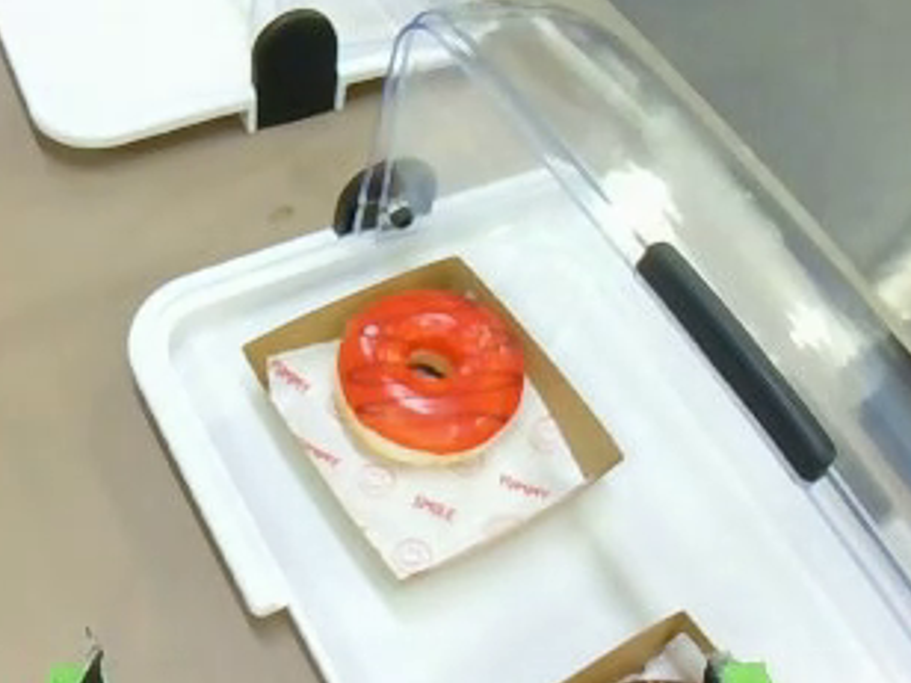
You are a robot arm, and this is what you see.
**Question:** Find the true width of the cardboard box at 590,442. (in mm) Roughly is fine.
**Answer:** 125

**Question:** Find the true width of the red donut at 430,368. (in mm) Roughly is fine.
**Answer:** 89

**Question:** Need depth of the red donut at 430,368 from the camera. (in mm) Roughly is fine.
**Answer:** 509

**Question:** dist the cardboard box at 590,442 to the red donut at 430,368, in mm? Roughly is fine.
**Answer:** 84

